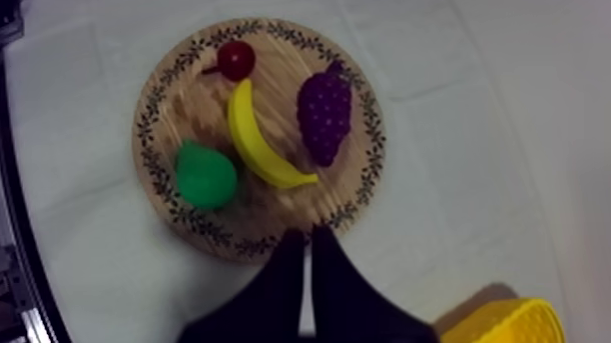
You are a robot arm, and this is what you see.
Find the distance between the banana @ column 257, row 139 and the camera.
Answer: About 42.3 centimetres.
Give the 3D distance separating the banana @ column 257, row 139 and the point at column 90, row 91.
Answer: About 22.1 centimetres.
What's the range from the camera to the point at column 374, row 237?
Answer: About 46.6 centimetres.
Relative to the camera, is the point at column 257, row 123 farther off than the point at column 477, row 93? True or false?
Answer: False.
